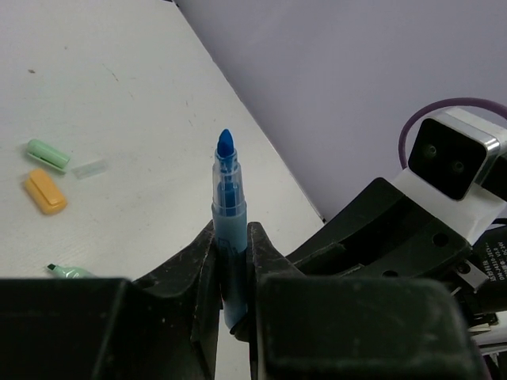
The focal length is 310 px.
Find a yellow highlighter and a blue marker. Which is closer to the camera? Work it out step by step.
Yellow highlighter: pixel (50, 199), depth ~ 30.5 cm
Blue marker: pixel (230, 205), depth ~ 9.4 cm
Compare the depths: 9.4 < 30.5
Answer: blue marker
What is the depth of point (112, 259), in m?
0.34
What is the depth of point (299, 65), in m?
0.65
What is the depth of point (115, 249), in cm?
34.3
